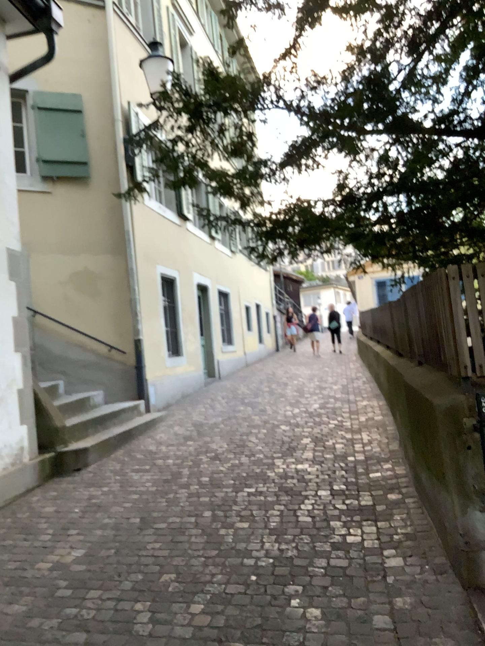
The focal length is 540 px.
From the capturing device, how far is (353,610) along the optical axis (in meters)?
2.54

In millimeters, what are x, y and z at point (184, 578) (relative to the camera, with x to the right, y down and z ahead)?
(-311, 1431, 2955)

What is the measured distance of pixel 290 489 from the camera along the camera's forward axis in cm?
420

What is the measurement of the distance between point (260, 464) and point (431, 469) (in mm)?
2255

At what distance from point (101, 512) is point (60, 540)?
46 centimetres

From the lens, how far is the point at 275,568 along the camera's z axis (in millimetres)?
2998

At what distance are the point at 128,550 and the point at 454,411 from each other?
2.11 m

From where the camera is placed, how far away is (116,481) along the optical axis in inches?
182

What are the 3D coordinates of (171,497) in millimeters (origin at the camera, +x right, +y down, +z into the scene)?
(-540, 1406, 4199)

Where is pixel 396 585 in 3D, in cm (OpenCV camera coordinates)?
(77, 134, 269)

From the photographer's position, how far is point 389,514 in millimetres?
3529

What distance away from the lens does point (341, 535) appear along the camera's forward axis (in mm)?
3330

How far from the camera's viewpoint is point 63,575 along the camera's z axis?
10.1ft

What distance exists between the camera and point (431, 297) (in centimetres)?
299

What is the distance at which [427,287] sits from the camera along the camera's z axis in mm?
2980
